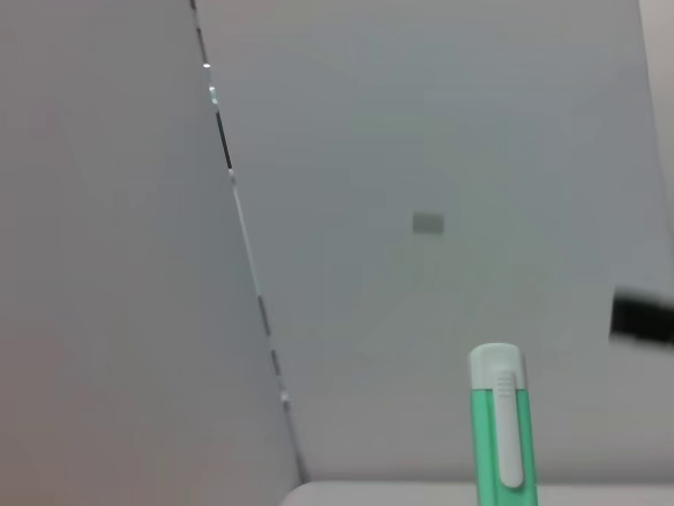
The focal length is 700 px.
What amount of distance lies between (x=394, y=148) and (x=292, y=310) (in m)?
0.199

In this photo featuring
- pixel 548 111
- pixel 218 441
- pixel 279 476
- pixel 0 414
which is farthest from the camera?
pixel 279 476

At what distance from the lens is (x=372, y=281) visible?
690 millimetres

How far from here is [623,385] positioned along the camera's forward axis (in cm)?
63.0

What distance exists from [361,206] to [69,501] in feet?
1.156

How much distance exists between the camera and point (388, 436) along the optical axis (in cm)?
72.0

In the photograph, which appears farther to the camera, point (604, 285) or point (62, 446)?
point (604, 285)

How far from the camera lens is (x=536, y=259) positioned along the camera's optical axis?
2.074ft

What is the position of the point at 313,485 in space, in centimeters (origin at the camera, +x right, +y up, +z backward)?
(-2.6, -25.3, -77.0)

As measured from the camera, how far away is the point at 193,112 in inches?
26.91

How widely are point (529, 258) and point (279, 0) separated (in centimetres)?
33.3

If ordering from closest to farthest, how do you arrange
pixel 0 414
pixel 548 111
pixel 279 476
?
pixel 0 414, pixel 548 111, pixel 279 476

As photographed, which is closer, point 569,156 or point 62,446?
point 62,446

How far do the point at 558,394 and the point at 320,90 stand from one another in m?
0.360

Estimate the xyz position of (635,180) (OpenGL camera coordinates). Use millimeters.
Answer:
(250, 60, -591)

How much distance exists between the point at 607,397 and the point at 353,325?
0.801 feet

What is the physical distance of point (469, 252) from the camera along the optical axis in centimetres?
65.1

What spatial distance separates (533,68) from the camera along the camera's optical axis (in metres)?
0.600

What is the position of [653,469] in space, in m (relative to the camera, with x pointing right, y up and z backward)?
(0.284, -0.195, -0.637)

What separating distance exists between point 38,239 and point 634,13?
48.9 centimetres

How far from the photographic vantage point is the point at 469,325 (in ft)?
2.185

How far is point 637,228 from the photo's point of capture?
59.8cm
